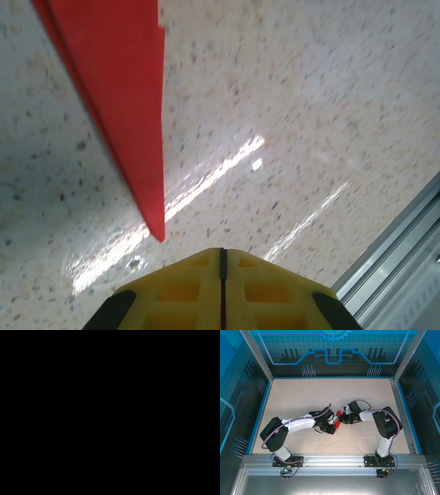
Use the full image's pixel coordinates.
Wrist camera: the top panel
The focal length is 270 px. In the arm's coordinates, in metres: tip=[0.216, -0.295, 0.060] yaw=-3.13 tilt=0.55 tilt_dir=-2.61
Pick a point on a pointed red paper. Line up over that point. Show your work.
Pointed red paper: pixel (118, 90)
Going straight down, the gripper lands at: (178, 213)
Offset right in the picture ~ -0.025 m
Offset up in the picture ~ 0.060 m
Picture right, in the arm's axes = (cos(yaw), sin(yaw)) = (cos(-3.13), sin(-3.13)) = (-1.000, -0.012)
Picture up, in the arm's axes = (-sin(yaw), cos(yaw)) = (0.012, -1.000)
Move = offset right * picture right + offset up * picture up = -0.025 * (-1.000, -0.012) + 0.060 * (0.012, -1.000) = (0.026, -0.060) m
Goal = tip + move = (0.216, -0.295) + (0.026, -0.060) = (0.242, -0.355) m
Distance to move = sqrt(0.026**2 + (-0.060)**2) = 0.065 m
Lined up already (within 0.02 m)? 0.065 >= 0.02, so no
